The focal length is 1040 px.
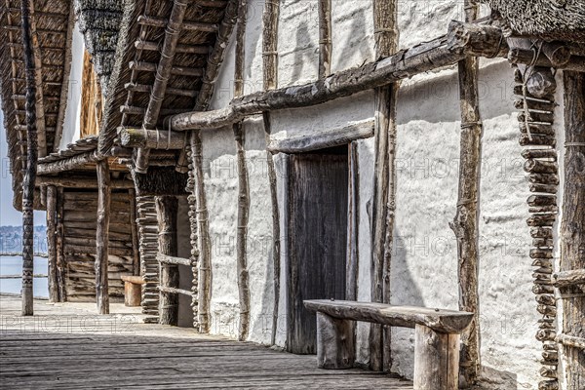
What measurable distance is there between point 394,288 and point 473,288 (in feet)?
3.47

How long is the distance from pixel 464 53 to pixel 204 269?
5.27 meters

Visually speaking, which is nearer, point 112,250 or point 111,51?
point 111,51

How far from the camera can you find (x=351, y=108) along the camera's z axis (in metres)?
8.63

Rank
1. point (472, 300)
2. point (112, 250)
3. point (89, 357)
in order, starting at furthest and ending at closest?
point (112, 250)
point (89, 357)
point (472, 300)

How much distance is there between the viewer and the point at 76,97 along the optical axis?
1584 centimetres

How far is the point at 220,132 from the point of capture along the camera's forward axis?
35.7ft

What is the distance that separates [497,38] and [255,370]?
10.5 feet

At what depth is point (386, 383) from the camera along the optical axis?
7.34 meters

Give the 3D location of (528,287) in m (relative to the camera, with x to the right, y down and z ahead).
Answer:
(1.47, 0.57, 6.48)

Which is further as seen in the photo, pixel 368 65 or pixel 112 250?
pixel 112 250

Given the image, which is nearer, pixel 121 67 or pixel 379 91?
pixel 379 91

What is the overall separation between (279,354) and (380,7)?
3173 millimetres

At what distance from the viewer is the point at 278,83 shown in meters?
9.82

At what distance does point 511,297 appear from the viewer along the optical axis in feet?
21.7

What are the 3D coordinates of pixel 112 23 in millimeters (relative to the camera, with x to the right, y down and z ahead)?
(-2252, -2142, 13070)

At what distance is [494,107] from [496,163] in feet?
1.20

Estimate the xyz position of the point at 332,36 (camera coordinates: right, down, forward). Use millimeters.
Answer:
(349, -1366, 9000)

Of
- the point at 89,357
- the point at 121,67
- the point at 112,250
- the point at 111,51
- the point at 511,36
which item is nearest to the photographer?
the point at 511,36

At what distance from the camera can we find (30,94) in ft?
43.2

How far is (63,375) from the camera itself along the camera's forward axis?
761 centimetres

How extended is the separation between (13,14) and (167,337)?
251 inches

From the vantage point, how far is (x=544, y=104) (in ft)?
20.5
